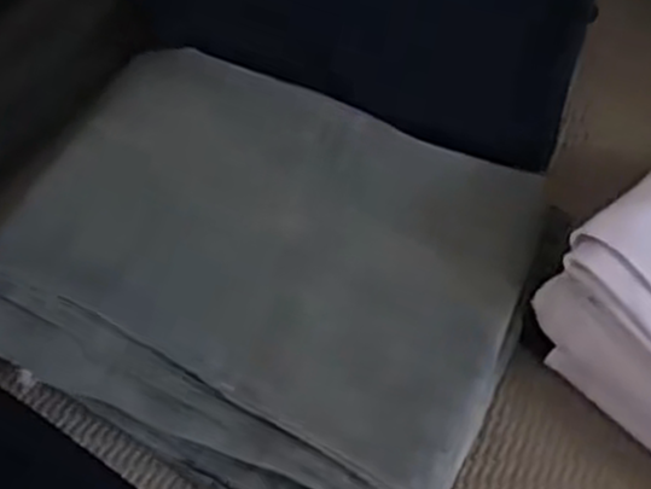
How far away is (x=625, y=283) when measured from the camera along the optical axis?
447 mm

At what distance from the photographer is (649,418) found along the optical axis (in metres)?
0.473

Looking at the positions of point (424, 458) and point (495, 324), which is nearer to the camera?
point (424, 458)

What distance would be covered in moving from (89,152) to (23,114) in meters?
0.057

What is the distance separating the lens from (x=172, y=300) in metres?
0.477

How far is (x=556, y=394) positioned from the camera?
50.8 centimetres

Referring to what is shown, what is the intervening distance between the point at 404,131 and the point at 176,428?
0.198 m

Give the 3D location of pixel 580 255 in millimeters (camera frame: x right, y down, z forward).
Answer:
(116, 4, 451)

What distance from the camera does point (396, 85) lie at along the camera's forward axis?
50.7cm

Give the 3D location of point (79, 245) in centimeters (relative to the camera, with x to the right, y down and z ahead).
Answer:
(-12.9, 0.1, 48.5)

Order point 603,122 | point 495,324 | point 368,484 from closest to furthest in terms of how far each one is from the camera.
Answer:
1. point 368,484
2. point 495,324
3. point 603,122

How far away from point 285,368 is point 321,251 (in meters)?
0.066

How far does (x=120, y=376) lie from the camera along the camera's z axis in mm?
462

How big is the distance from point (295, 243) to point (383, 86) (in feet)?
0.325

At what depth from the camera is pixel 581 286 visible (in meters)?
0.456

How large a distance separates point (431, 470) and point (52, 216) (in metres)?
0.228

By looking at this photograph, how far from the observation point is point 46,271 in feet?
1.541

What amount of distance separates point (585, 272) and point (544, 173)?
4.29 inches

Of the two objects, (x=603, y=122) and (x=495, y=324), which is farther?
(x=603, y=122)

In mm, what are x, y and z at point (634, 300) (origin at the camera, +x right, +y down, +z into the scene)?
(138, 23, 445)

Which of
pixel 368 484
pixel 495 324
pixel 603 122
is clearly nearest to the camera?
pixel 368 484

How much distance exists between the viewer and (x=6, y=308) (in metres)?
0.454
